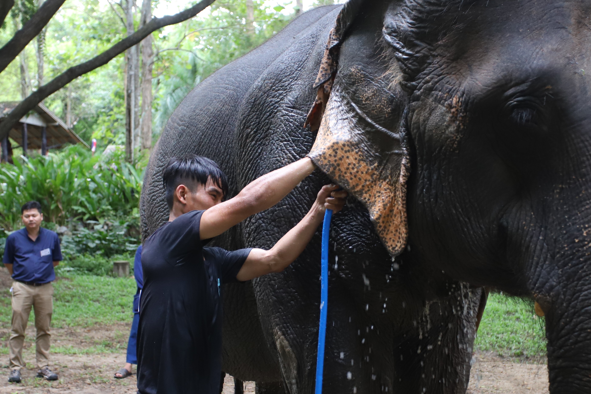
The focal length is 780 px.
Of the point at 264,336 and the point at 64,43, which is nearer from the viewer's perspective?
the point at 264,336

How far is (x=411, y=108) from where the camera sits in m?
2.19

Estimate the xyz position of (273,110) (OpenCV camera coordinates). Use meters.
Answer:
(-0.08, -0.32, 2.89)

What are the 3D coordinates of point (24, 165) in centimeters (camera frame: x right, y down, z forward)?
(-555, -64, 1656)

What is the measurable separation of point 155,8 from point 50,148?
8.37 m

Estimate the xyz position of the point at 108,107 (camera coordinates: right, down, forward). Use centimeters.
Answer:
(-1060, -505, 4564)

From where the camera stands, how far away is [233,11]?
29.2 meters

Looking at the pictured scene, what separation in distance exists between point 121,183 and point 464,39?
15366mm

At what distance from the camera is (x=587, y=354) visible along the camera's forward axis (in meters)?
1.72

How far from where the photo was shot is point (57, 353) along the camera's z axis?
869 centimetres

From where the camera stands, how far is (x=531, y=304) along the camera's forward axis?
87.9 inches

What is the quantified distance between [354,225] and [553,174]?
2.40 ft

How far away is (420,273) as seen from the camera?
2435 millimetres

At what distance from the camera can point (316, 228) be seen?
97.2 inches

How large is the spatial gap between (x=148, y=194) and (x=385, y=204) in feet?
8.40

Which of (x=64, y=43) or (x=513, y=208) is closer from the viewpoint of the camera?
(x=513, y=208)

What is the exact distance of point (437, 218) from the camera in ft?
7.03

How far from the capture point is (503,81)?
194 centimetres

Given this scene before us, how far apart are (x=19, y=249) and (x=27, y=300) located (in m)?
0.51

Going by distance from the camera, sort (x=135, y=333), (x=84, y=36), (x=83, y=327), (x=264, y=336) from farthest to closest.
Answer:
(x=84, y=36)
(x=83, y=327)
(x=135, y=333)
(x=264, y=336)

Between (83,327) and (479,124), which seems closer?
(479,124)

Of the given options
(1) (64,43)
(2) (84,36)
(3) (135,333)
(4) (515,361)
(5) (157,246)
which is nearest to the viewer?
(5) (157,246)

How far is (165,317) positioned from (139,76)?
80.3ft
